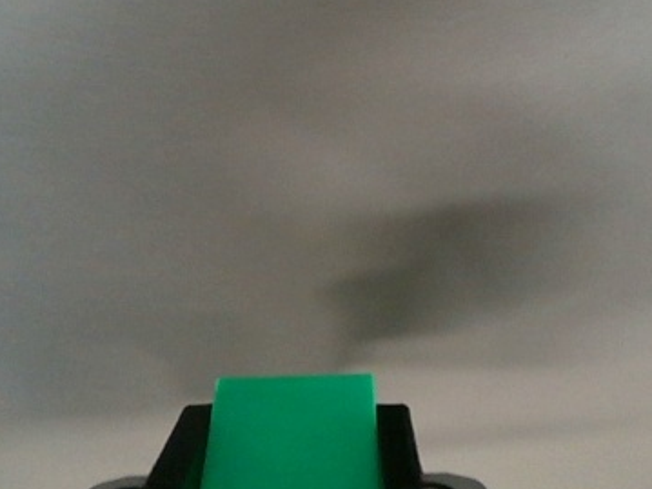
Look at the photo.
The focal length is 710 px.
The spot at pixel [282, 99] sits 139mm from the camera.
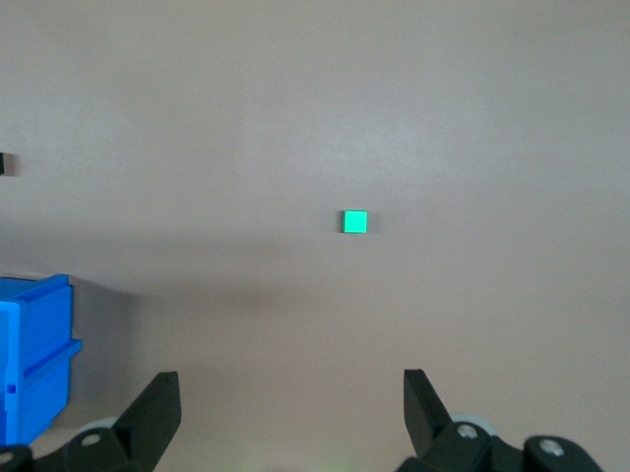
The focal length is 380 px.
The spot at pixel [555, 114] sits 619mm from the camera.
